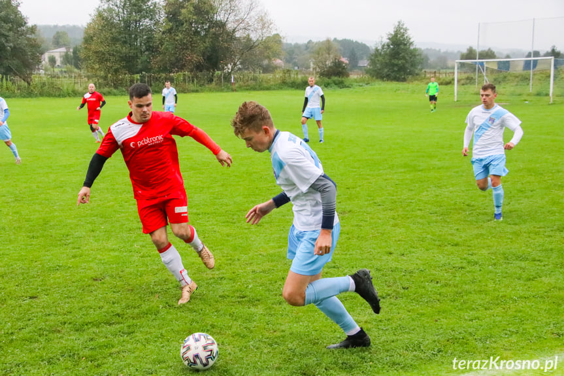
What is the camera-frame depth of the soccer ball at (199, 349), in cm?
397.3
